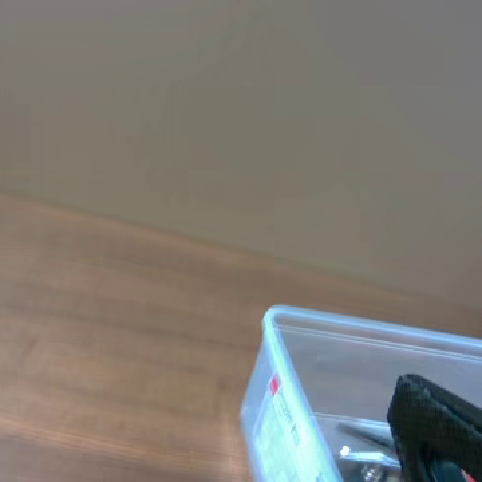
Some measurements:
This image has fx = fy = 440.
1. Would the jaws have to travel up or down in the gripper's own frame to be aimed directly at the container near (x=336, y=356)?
Go down.
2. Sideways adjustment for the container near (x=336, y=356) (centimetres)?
From here, 11.9 centimetres to the right.
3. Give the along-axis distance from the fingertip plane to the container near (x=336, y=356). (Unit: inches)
Estimated 8.1 inches.
